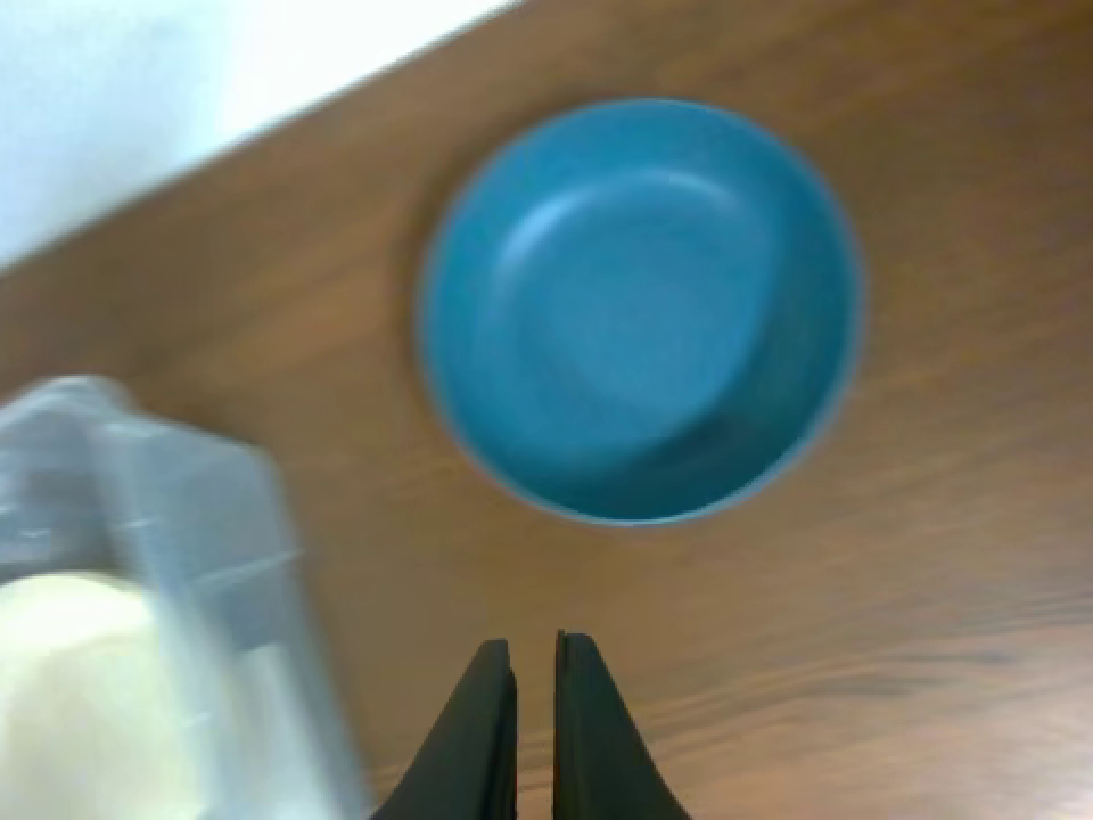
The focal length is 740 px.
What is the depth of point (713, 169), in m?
0.383
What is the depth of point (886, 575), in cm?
34.9
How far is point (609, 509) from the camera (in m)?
0.370
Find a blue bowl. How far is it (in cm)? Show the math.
Position in the image: (643, 310)
Opposite edges: (420, 312), (861, 312)
Size in pixels = 861 - 420 = 441 px
True size ≈ 22.0 cm
Depth = focal length × true size / size in pixels = 740 × 22.0 / 441 = 36.9 cm
